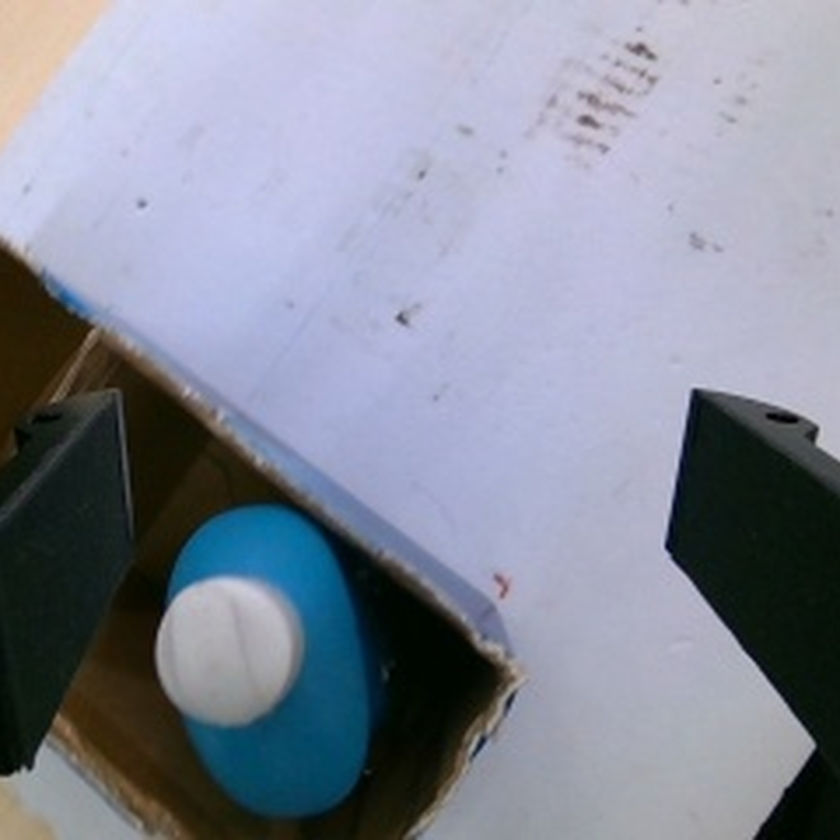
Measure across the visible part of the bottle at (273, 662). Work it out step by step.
Real size ≈ 5.3 cm
Edge pixels: (175, 700), (365, 627)
Apparent size = √((365 - 175)² + (700 - 627)²) = 204 px
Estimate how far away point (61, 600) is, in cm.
8.5
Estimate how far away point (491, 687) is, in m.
0.210
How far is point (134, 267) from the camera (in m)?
0.403
